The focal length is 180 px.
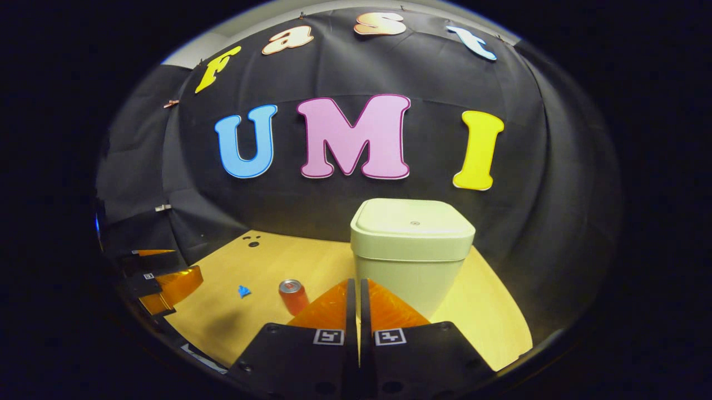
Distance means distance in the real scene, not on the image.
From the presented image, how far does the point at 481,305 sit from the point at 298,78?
951mm

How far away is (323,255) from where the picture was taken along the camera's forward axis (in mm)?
650

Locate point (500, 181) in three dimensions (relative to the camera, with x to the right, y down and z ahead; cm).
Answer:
(50.3, -9.4, 47.1)

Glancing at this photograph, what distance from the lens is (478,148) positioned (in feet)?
1.44

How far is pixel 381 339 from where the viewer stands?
6.0cm

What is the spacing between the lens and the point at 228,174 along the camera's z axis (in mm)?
628

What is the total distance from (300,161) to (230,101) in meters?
0.46

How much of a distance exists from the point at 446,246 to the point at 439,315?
0.893ft

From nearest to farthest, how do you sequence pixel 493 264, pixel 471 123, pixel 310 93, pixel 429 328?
pixel 429 328
pixel 471 123
pixel 310 93
pixel 493 264

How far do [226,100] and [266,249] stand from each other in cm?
76.4

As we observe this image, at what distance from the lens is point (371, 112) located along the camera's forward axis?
18.09 inches

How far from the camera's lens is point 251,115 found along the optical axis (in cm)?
49.4

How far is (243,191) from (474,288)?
0.95 meters

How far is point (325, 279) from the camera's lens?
511 mm

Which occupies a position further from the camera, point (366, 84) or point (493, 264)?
point (493, 264)

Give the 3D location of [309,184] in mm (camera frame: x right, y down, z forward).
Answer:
(-162, -83, 610)

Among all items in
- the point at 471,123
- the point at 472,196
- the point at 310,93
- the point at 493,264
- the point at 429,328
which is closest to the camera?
the point at 429,328

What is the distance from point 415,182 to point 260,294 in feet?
2.04

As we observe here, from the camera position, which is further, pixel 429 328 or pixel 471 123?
pixel 471 123

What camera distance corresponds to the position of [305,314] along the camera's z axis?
0.09 metres

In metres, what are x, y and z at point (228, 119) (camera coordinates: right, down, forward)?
(-0.508, -0.389, 0.496)

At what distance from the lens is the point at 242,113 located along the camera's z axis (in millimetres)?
495

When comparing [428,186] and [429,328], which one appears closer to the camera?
[429,328]
